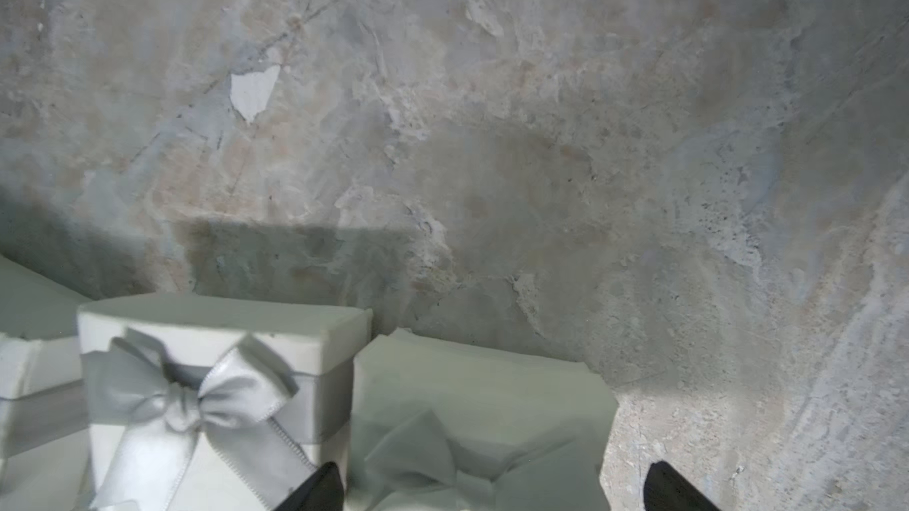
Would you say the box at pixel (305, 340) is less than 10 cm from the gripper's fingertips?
yes
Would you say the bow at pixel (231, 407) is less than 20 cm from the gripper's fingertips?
yes
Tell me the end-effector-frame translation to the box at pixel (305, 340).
left 5.3 cm; up 3.3 cm; forward 1.7 cm
